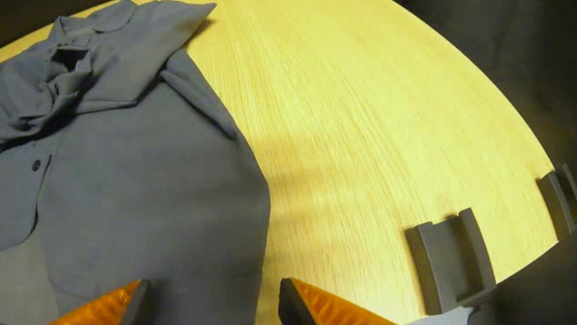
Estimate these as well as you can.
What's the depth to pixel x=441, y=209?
20.4 centimetres
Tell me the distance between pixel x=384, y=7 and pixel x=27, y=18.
79.4 centimetres
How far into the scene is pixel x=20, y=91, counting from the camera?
24.3 centimetres
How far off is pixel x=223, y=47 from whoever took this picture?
33.0 centimetres
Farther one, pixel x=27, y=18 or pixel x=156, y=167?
pixel x=27, y=18
